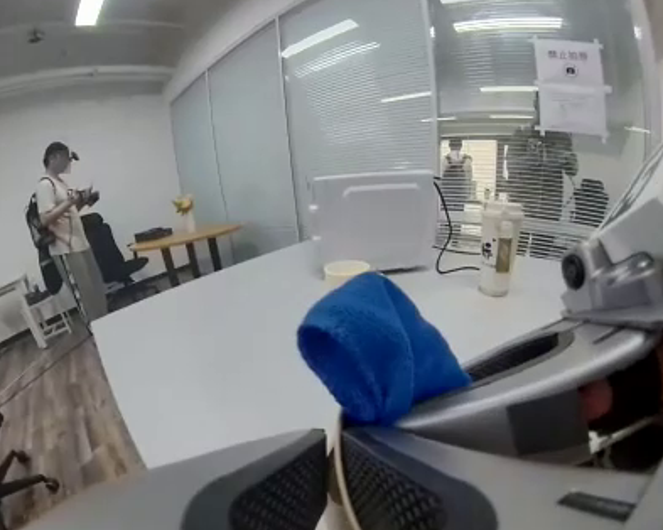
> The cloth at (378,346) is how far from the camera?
80 millimetres
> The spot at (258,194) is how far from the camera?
2283 millimetres
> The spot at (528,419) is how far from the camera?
57 millimetres
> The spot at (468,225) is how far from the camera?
1337 millimetres
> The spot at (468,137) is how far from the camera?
1215 millimetres
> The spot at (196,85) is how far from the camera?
2469 millimetres
